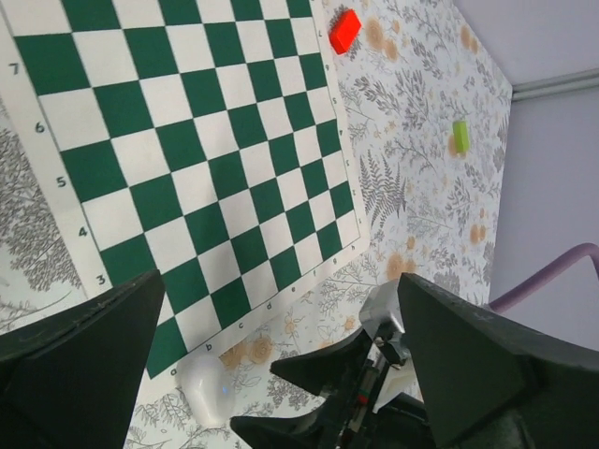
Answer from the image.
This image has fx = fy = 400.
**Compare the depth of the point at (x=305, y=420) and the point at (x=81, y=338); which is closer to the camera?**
Closer: the point at (x=81, y=338)

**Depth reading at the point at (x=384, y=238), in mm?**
About 552 millimeters.

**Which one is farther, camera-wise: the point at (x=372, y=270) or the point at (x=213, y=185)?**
The point at (x=372, y=270) lies farther out.

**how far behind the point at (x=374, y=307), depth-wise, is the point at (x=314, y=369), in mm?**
108 millimeters more distance.

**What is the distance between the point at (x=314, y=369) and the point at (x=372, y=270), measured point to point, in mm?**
Around 205 millimeters, point to point.

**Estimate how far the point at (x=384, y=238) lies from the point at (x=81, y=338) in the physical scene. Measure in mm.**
roughly 492 millimeters

